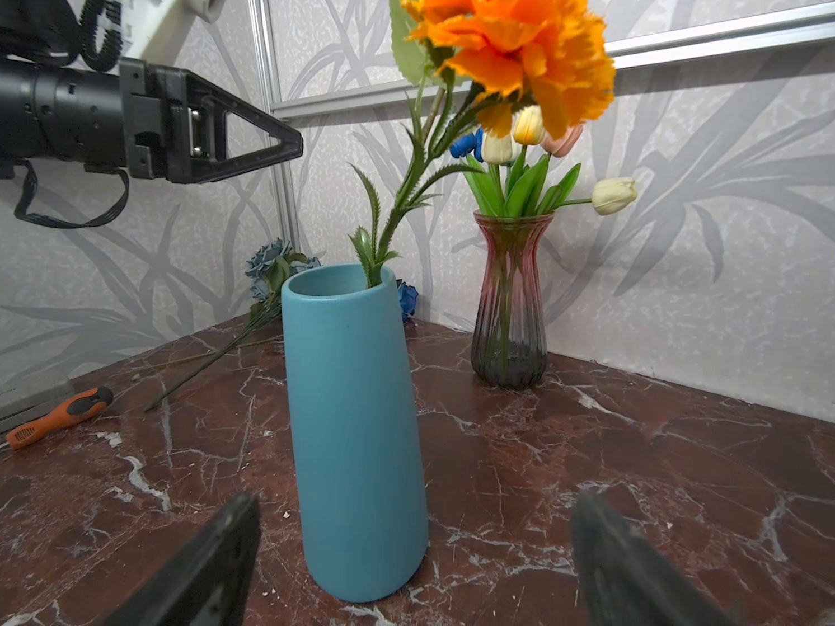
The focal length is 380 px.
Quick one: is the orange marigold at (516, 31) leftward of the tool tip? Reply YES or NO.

NO

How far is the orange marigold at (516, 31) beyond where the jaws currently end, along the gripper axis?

8.4 centimetres forward.

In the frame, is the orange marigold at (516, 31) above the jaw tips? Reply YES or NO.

YES.

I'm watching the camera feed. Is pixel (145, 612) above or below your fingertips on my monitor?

Below.

